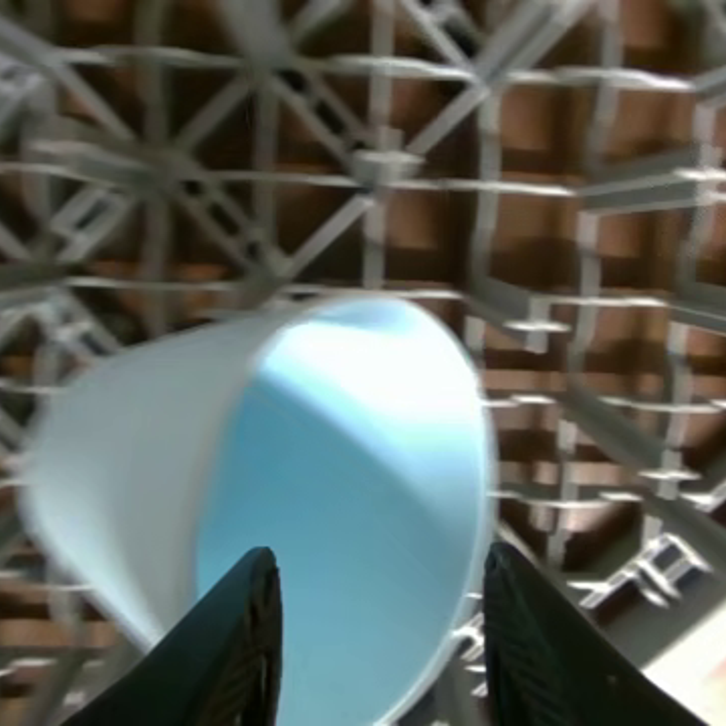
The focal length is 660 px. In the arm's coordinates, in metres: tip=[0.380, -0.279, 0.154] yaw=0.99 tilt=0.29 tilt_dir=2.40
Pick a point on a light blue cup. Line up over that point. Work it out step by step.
Light blue cup: pixel (281, 430)
Going straight down, the gripper lands at: (356, 477)
Error right in the picture ≈ -0.018 m
Error up in the picture ≈ 0.009 m
Picture right, in the arm's axes = (cos(yaw), sin(yaw)) = (cos(0.99), sin(0.99)) = (0.549, 0.836)
Picture up, in the arm's axes = (-sin(yaw), cos(yaw)) = (-0.836, 0.549)
Move = error right × picture right + error up × picture up = -0.018 × (0.549, 0.836) + 0.009 × (-0.836, 0.549) = (-0.017, -0.010) m
New position = tip + move = (0.380, -0.279) + (-0.017, -0.010) = (0.363, -0.289) m
Length of the move = √((-0.017)² + (-0.010)²) = 0.01972 m
Lined up already (within 0.02 m)? 0.01972 < 0.02, so yes
